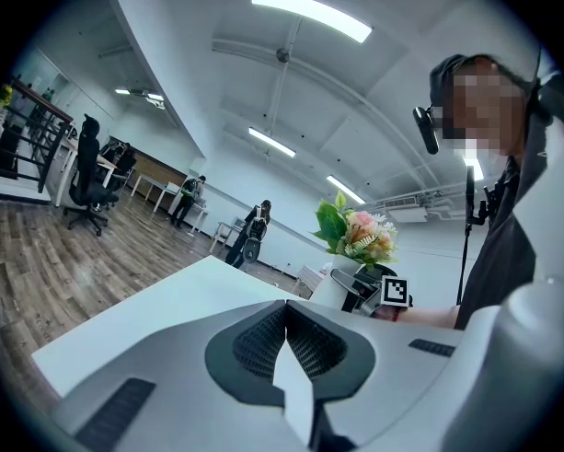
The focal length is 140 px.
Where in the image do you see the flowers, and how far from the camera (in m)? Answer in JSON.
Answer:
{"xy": [360, 234], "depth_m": 0.320}

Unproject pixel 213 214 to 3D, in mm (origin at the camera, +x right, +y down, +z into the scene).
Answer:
(-2112, -353, 4062)

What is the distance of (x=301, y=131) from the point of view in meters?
3.114

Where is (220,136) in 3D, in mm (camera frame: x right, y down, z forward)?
(-2017, -2944, 3925)

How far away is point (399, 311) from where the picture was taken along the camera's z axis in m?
0.213

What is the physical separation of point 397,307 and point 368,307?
66mm

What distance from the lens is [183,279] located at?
0.326m

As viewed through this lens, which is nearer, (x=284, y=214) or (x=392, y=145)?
(x=392, y=145)

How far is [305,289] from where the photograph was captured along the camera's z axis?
284.8 cm

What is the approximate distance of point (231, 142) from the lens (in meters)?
4.138

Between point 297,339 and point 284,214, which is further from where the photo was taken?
point 284,214

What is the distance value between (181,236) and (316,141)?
4010 mm

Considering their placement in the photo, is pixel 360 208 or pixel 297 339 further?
pixel 360 208

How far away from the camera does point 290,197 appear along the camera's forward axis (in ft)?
14.642

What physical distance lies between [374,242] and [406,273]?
3777 mm

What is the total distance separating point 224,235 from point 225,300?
351.4cm

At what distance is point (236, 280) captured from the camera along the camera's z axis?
50.4 cm

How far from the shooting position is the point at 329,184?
4.276m
